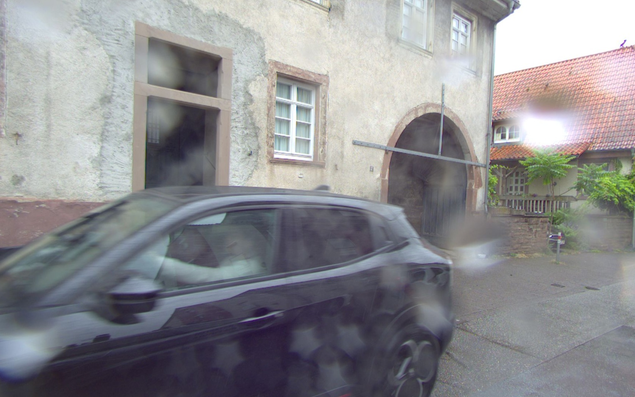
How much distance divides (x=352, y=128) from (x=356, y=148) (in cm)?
42

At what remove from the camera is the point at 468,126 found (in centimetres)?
1075

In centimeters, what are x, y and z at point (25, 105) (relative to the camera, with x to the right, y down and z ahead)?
(-357, -109, 453)

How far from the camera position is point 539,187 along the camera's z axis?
19.2 meters

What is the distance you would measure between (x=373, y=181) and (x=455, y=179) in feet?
13.6

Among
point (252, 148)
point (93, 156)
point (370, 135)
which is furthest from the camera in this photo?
point (370, 135)

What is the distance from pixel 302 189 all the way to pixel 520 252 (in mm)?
8511

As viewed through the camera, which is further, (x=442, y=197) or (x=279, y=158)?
(x=442, y=197)

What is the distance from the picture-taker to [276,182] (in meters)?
6.74

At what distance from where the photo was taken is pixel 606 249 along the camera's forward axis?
46.3 ft

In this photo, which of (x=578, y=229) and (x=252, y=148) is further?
(x=578, y=229)

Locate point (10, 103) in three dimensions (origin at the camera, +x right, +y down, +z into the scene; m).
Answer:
(-3.67, -1.09, 4.42)

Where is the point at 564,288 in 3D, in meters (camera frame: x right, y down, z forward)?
(4.67, 1.64, 7.08)

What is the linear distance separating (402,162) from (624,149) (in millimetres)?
11105

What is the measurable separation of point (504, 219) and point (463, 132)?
325cm

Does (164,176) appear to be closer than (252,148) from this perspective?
No

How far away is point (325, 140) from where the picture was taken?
7495mm

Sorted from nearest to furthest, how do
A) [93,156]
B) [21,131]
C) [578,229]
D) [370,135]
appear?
[21,131] < [93,156] < [370,135] < [578,229]

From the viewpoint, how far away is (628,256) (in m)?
12.6

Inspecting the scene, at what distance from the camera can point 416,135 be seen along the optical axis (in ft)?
40.7

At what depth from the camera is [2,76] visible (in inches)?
174

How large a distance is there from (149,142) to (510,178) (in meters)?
19.2

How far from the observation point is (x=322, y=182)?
7.45 m
